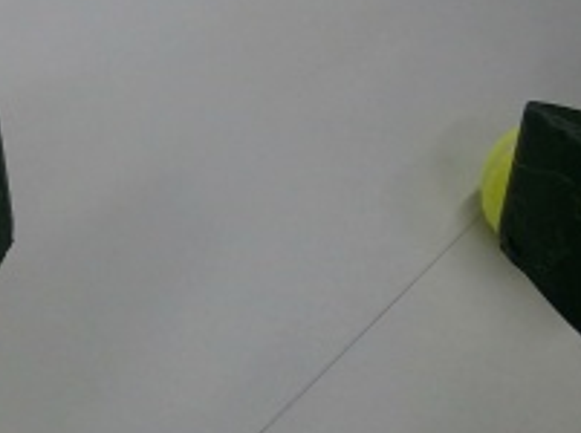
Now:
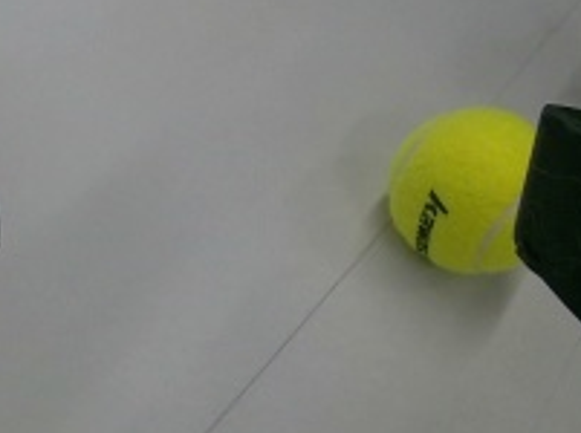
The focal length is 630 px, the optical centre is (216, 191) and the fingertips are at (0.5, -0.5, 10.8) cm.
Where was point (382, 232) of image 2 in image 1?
[473, 224]
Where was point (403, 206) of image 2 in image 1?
[494, 199]
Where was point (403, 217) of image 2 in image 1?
[494, 209]
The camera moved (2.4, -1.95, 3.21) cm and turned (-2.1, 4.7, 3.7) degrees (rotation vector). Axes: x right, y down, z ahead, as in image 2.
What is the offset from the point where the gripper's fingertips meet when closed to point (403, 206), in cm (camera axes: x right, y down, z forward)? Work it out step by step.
Match in image 1: (494, 199)
Lens distortion: small
Without the rotation = (494, 199) rotated by (2.1, -4.7, -3.7) degrees = (434, 160)
Shift in y = 160 - 206 = -46 px
Pixels from centre = 160 - 191 = -31 px
Depth = (focal length · move down - pixels from centre · move ahead) / shift = (630 · (-1.95) - (-31) · 3.21) / (-46) = (-1228.5 - (-99.51)) / (-46) = -1128.99 / (-46) = 24.5 cm
Right of the camera = (x - centre x) · depth / focal length = (403 - 216) · 24.5 / 630 = 7.3 cm
Down from the camera = (y - centre y) · depth / focal length = (206 - 191) · 24.5 / 630 = 0.6 cm
From the fingertips = (right, down, depth) - fingertips = (7.3, 0.6, 24.5) - (0.5, -0.5, 10.8) = (6.8, 1.1, 13.7) cm
Between the fingers? no
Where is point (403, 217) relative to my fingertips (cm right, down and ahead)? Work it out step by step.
Match in image 1: (494, 209)
Lens distortion: small
Without the rotation = (494, 209) rotated by (2.1, -4.7, -3.7) degrees = (434, 170)
Shift in y = 170 - 217 = -47 px
Pixels from centre = 170 - 191 = -21 px
Depth = (focal length · move down - pixels from centre · move ahead) / shift = (630 · (-1.95) - (-21) · 3.21) / (-47) = (-1228.5 - (-67.41)) / (-47) = -1161.09 / (-47) = 24.7 cm
Right of the camera = (x - centre x) · depth / focal length = (403 - 216) · 24.7 / 630 = 7.3 cm
Down from the camera = (y - centre y) · depth / focal length = (217 - 191) · 24.7 / 630 = 1.0 cm
From the fingertips = (right, down, depth) - fingertips = (7.3, 1.0, 24.7) - (0.5, -0.5, 10.8) = (6.8, 1.5, 13.9) cm
Between the fingers? no
